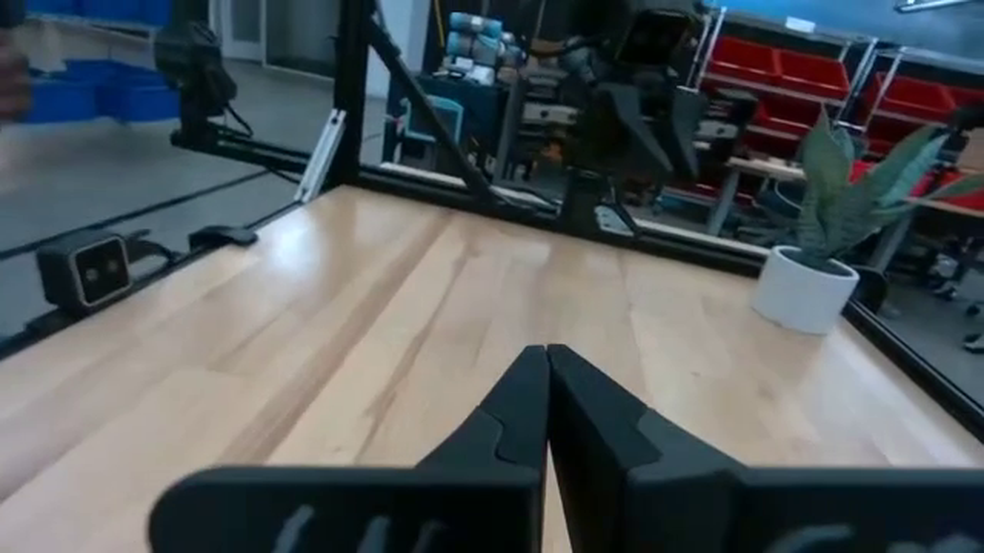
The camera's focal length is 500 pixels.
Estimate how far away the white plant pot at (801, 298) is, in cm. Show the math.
Real span ≈ 7.2 cm
Edges: (792, 329), (812, 269)
Apparent span = √((812 - 792)² + (329 - 269)²) = 63 px
Distance = focal length · real span / apparent span = 500 · 7.2 / 63 = 57.1 cm
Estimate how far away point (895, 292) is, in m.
3.419
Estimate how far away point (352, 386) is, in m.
0.340
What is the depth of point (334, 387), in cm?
33.4
